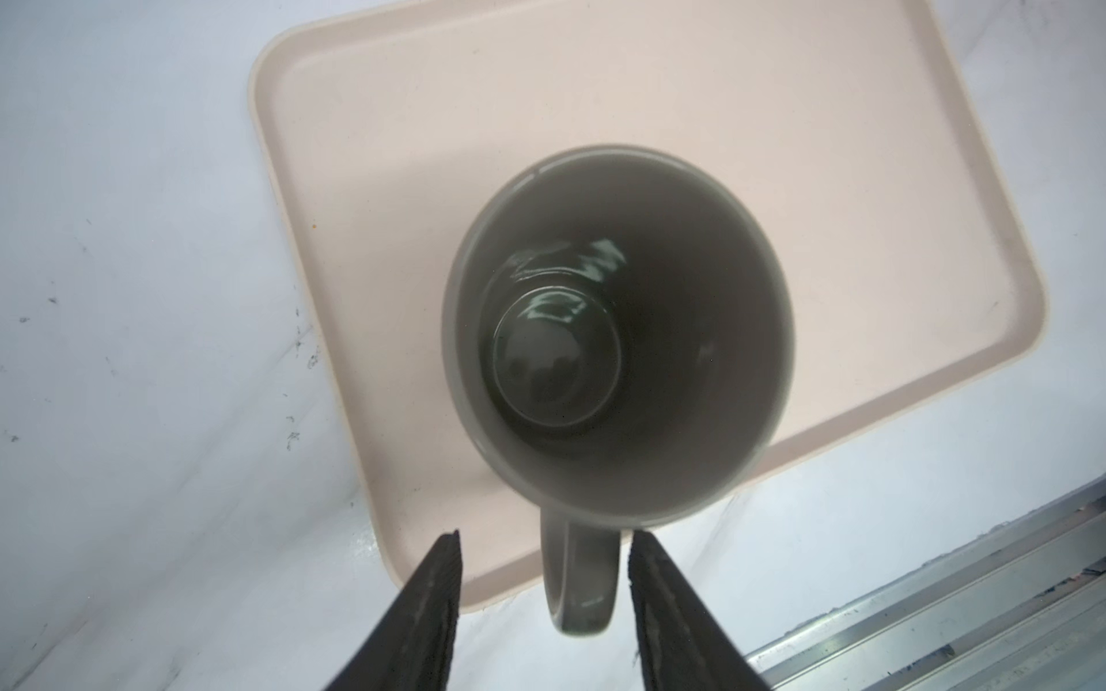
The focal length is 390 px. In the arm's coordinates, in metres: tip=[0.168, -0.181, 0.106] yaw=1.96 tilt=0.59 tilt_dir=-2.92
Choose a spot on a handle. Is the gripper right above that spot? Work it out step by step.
Handle: pixel (574, 584)
Where the gripper would land: (543, 560)
Error right in the image: about 0.006 m
Error up in the image: about -0.003 m
Image right, in the arm's axes = (cos(yaw), sin(yaw)) = (cos(1.96), sin(1.96)) = (-0.379, 0.925)
Image up, in the arm's axes = (-sin(yaw), cos(yaw)) = (-0.925, -0.379)
Move = error right * image right + error up * image up = 0.006 * (-0.379, 0.925) + (-0.003) * (-0.925, -0.379) = (0.001, 0.007) m
Target = tip + move = (0.168, -0.181) + (0.001, 0.007) = (0.169, -0.174) m
Length of the move = sqrt(0.001^2 + 0.007^2) = 0.007 m
Lined up (within 0.02 m)? 0.007 < 0.02, so yes
